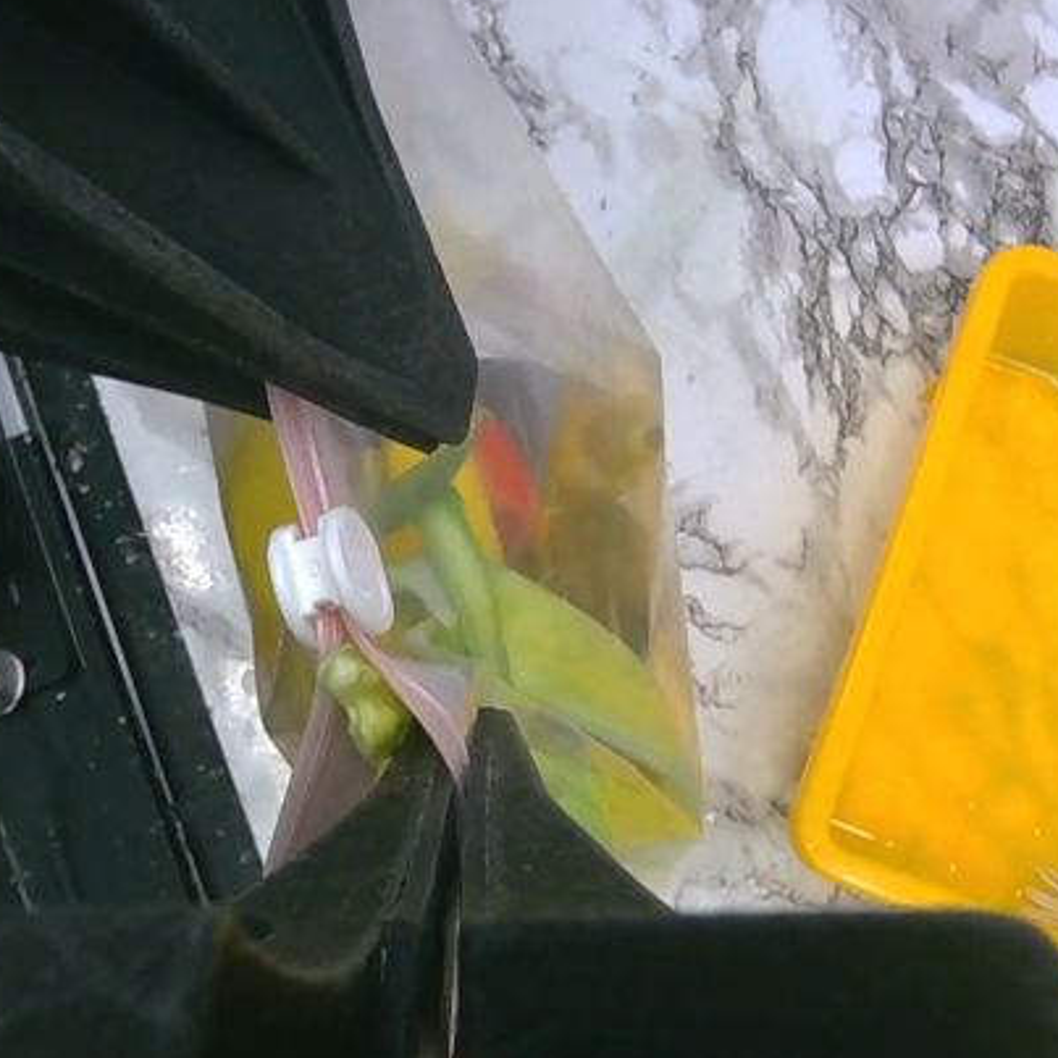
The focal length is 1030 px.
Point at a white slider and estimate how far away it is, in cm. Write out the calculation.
Pixel: (329, 573)
Endpoints: (277, 593), (381, 564)
Span in the image = sqrt((381 - 277)^2 + (593 - 564)^2) = 108 px
Real span: about 1.4 cm
Distance from the camera = focal length * real span / span in the image = 1030 * 1.4 / 108 = 13.4 cm
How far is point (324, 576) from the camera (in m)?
0.124
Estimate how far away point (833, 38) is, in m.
0.468
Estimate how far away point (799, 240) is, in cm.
45.2
